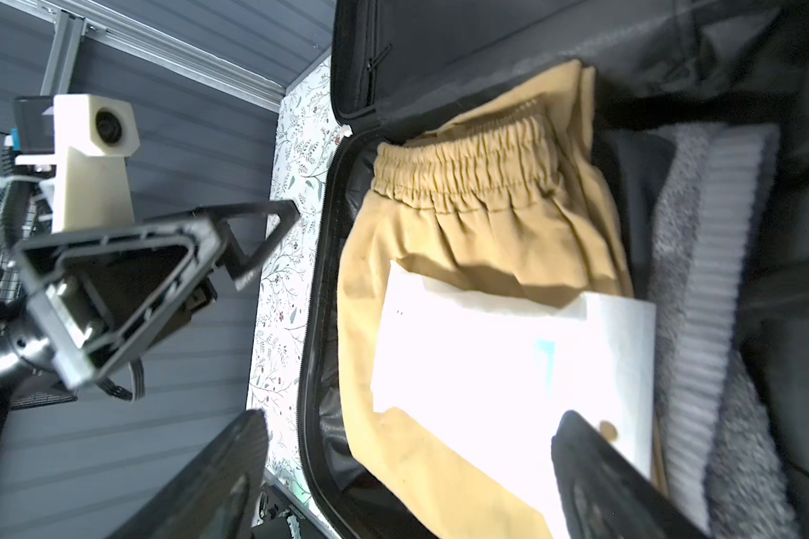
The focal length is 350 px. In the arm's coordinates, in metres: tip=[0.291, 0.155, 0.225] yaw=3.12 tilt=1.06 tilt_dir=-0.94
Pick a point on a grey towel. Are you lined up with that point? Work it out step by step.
Grey towel: pixel (709, 304)
Going straight down, the gripper lands at: (566, 394)
Error right in the image ≈ 0.053 m
Error up in the image ≈ 0.036 m
Image right, in the arm's axes = (cos(yaw), sin(yaw)) = (cos(3.12), sin(3.12)) = (-1.000, 0.022)
Image up, in the arm's axes = (-sin(yaw), cos(yaw)) = (-0.022, -1.000)
Move = error right × image right + error up × image up = 0.053 × (-1.000, 0.022) + 0.036 × (-0.022, -1.000) = (-0.054, -0.035) m
Target = tip + move = (0.291, 0.155) + (-0.054, -0.035) = (0.237, 0.120) m
Distance to move = √((-0.054)² + (-0.035)²) = 0.064 m
Lined up (within 0.02 m)? 0.064 ≥ 0.02, so no
